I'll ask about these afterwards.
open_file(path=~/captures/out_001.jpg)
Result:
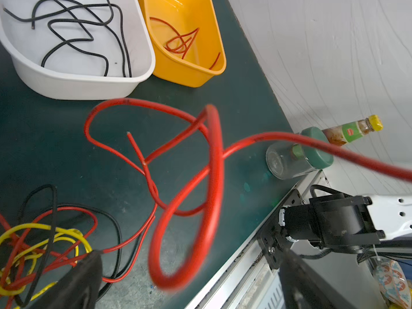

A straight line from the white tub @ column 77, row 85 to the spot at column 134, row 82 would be 6.3cm long.
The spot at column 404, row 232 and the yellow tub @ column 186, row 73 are 39.2cm apart.
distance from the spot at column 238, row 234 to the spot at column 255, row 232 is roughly 4.8cm
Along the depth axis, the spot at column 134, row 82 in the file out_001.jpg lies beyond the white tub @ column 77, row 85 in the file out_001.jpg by 3.3cm.
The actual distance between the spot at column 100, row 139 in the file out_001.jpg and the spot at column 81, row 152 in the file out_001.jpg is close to 2.9cm.
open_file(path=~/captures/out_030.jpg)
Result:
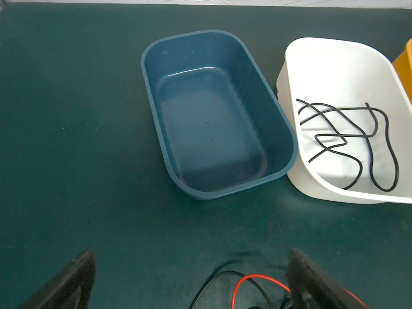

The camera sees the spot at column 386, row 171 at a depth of 30.2cm.
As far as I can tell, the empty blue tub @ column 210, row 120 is 32.2cm from the camera.
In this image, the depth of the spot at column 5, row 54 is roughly 33.8cm.
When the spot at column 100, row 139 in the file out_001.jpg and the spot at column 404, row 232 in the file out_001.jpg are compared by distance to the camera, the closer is the spot at column 100, row 139 in the file out_001.jpg.
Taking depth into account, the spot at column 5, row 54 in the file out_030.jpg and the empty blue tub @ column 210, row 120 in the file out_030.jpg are 41.1cm apart.
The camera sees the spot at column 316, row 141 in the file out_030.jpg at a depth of 32.3cm.
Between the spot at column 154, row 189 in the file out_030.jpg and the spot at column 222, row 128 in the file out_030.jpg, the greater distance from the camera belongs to the spot at column 222, row 128 in the file out_030.jpg.
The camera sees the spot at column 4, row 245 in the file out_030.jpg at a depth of 22.3cm.
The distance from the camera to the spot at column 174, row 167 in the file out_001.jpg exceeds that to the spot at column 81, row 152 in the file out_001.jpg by 7.9cm.
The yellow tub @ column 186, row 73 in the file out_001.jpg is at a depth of 33.1cm.
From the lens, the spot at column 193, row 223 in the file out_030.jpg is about 26.0cm away.
